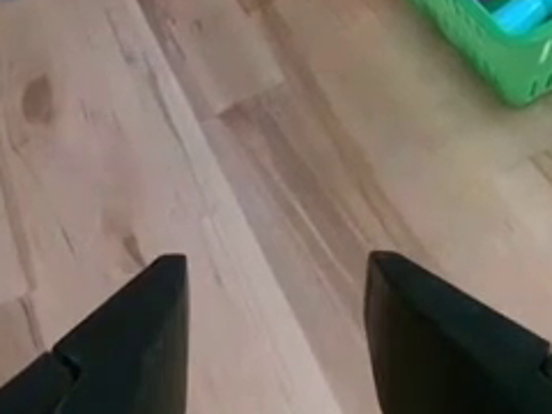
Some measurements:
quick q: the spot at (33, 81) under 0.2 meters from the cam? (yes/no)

No.

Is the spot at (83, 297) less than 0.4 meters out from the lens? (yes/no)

Yes.

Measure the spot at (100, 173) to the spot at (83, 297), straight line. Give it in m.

0.059

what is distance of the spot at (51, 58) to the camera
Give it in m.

0.369

